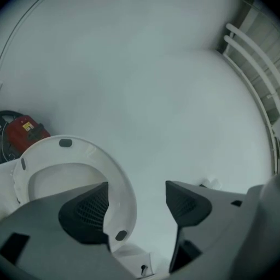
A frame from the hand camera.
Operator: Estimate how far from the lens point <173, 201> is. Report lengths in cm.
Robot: Around 6.8 centimetres.
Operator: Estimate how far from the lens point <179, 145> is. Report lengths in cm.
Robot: Around 31.7 centimetres.
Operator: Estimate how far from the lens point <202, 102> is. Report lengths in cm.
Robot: Around 36.8 centimetres.
